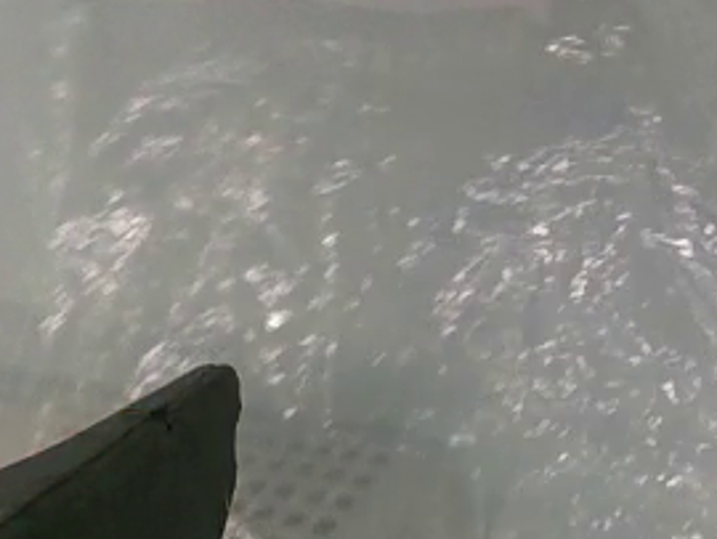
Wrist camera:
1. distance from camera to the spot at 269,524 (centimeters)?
32.1 centimeters.
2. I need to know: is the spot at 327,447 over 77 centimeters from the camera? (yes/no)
No.
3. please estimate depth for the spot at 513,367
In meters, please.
0.335 meters.
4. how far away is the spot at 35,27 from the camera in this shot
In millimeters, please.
337 millimeters.
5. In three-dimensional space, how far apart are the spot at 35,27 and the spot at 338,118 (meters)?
0.099 meters.
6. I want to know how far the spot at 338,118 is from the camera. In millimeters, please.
309 millimeters.
